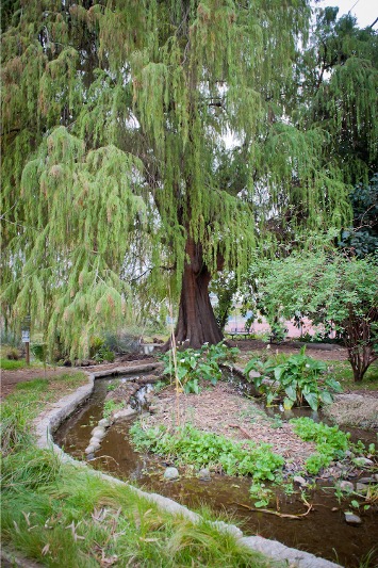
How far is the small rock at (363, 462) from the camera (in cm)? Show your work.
Opposite edges: (353, 462), (373, 462)
True size ≈ 13.3 cm
Apparent size = 373 - 353 = 20 px
Focal length ≈ 380 px
Distance from the camera = focal length · true size / apparent size = 380 · 13.3 / 20 = 252.7 cm
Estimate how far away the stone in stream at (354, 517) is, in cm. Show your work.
Opposite edges: (344, 519), (361, 519)
True size ≈ 8.7 cm
Apparent size = 361 - 344 = 17 px
Distance from the camera = focal length · true size / apparent size = 380 · 8.7 / 17 = 194.5 cm
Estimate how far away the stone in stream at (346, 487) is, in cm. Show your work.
Opposite edges: (336, 484), (354, 490)
True size ≈ 11.0 cm
Apparent size = √((354 - 336)² + (490 - 484)²) = 19 px
Distance from the camera = focal length · true size / apparent size = 380 · 11.0 / 19 = 220.0 cm
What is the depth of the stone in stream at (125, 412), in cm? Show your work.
Opposite edges: (114, 419), (135, 409)
True size ≈ 25.1 cm
Apparent size = √((135 - 114)² + (419 - 409)²) = 23 px
Distance from the camera = focal length · true size / apparent size = 380 · 25.1 / 23 = 414.7 cm
